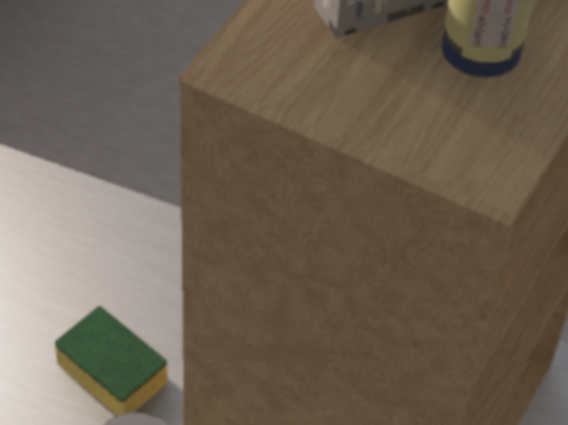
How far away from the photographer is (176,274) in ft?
5.503

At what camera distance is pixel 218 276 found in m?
1.187

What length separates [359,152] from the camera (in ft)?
3.308

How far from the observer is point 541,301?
1.423m

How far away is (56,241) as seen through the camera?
169.8 cm

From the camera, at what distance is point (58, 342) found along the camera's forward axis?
156.5 centimetres

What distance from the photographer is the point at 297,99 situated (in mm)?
1037

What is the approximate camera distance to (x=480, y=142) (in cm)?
101.9

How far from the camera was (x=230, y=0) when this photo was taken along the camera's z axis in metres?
2.928
